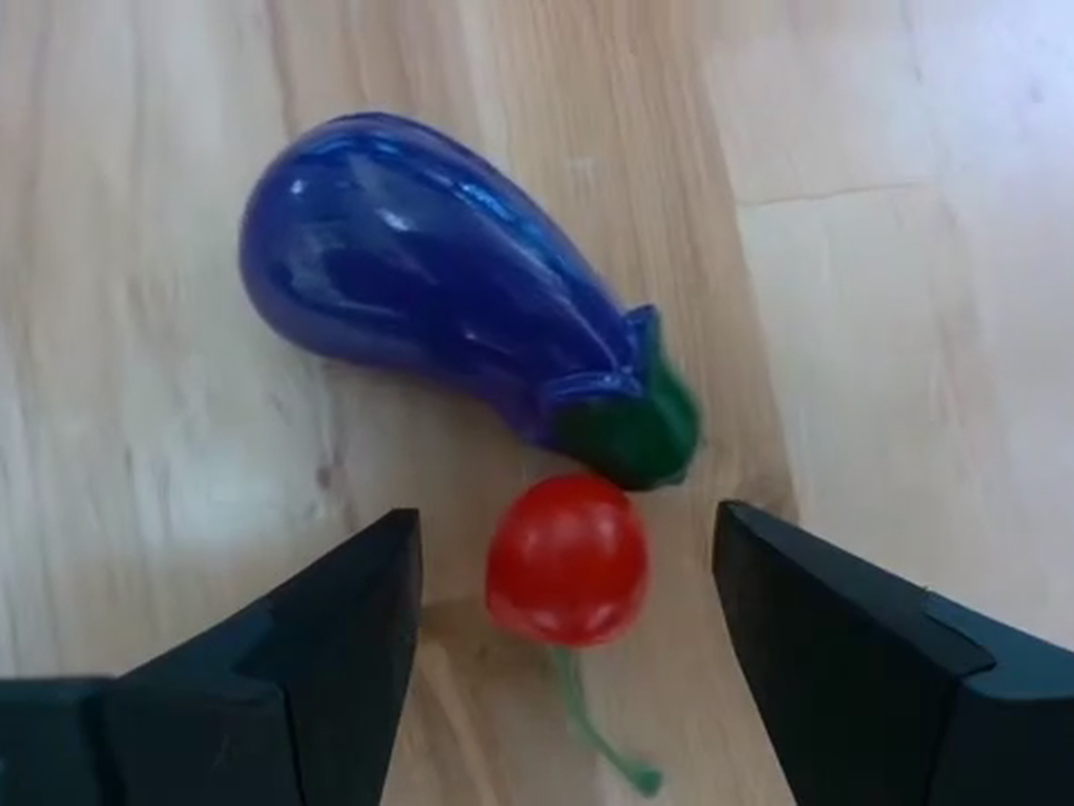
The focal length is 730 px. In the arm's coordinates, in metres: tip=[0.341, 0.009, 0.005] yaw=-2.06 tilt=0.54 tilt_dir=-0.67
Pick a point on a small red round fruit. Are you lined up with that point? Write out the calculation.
Small red round fruit: pixel (567, 569)
Where the gripper would land: (564, 536)
Gap right in the image ≈ -0.001 m
Gap up in the image ≈ -0.004 m
Image right, in the arm's axes = (cos(yaw), sin(yaw)) = (cos(-2.06), sin(-2.06)) = (-0.470, -0.883)
Image up, in the arm's axes = (-sin(yaw), cos(yaw)) = (0.883, -0.470)
Move = gap right × image right + gap up × image up = -0.001 × (-0.470, -0.883) + (-0.004) × (0.883, -0.470) = (-0.003, 0.003) m
New position = tip + move = (0.341, 0.009) + (-0.003, 0.003) = (0.338, 0.012) m
Distance to move = √((-0.003)² + 0.003²) = 0.004 m
Lined up (within 0.02 m)? 0.004 < 0.02, so yes
